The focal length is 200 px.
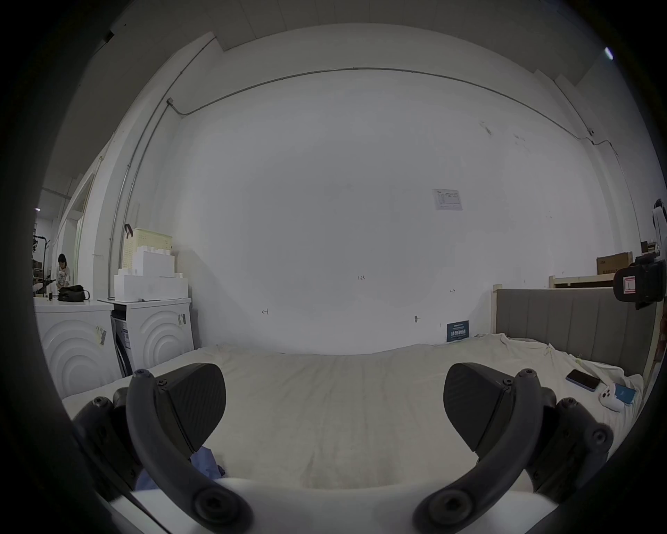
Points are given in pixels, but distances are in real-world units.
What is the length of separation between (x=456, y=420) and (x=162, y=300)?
1454 millimetres

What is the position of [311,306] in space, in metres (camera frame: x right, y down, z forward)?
(-0.141, 0.245, 1.220)

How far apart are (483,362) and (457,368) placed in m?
0.931

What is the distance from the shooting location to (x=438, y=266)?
116.7cm

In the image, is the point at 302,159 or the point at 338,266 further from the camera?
the point at 302,159

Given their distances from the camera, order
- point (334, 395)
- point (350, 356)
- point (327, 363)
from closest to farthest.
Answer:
1. point (334, 395)
2. point (327, 363)
3. point (350, 356)

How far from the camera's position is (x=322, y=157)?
130.8 cm

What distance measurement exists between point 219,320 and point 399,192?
158.7 centimetres

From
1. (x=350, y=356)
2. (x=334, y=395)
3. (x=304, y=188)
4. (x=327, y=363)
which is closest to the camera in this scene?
(x=334, y=395)

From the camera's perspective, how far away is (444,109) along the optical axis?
4.145 feet

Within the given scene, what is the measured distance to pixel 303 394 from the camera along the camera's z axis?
637 millimetres

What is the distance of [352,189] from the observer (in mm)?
1264

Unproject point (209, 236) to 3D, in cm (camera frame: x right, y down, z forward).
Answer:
(-98.3, -24.5, 134.4)

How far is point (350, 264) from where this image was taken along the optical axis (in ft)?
4.008

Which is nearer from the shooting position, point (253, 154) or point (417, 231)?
point (417, 231)

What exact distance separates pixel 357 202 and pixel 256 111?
1452 millimetres

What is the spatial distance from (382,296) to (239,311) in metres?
0.981

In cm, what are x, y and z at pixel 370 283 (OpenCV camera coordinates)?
(22.7, 9.6, 120.0)

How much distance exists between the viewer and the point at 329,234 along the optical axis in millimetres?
1251

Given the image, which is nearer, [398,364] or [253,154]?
[398,364]

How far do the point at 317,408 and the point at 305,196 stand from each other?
122.2cm

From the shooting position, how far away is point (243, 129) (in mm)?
1422

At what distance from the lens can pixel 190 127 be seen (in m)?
1.527
